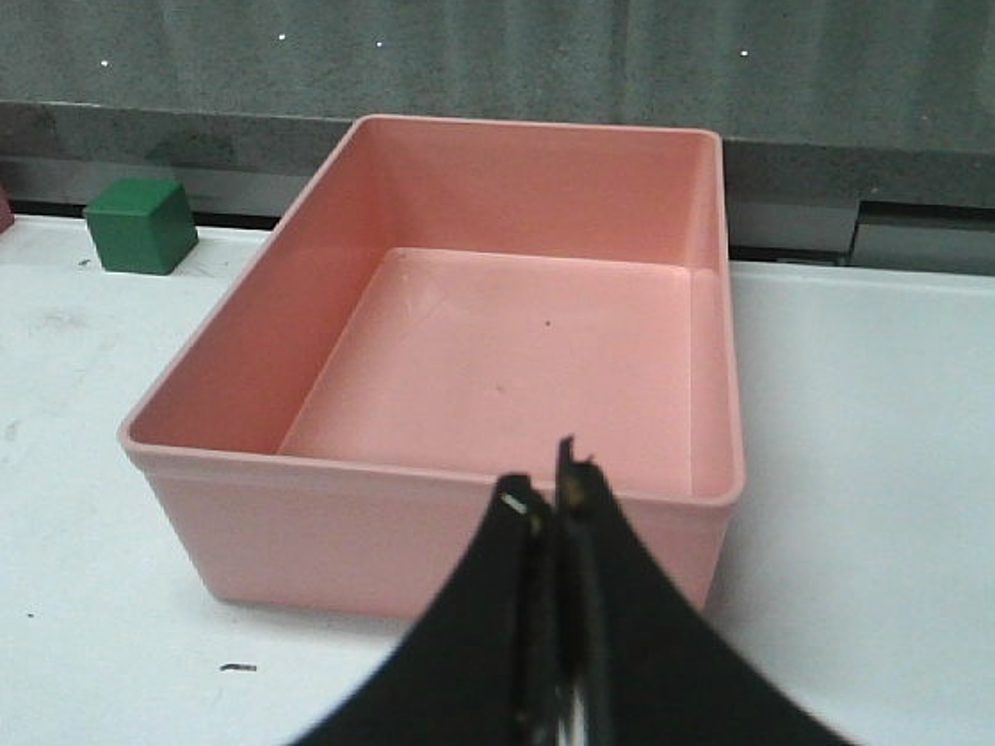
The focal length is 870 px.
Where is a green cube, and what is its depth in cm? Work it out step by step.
Position in the image: (139, 221)
Edges: (140, 178), (140, 271)
Size in pixels = 271 - 178 = 93 px
Actual size ≈ 6.5 cm
Distance from the camera = focal length · actual size / size in pixels = 870 · 6.5 / 93 = 60.8 cm
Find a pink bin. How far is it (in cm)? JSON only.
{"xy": [479, 291], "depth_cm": 58.3}
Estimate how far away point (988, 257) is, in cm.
60.0
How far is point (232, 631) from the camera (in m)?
0.38
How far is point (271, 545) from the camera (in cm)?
35.9
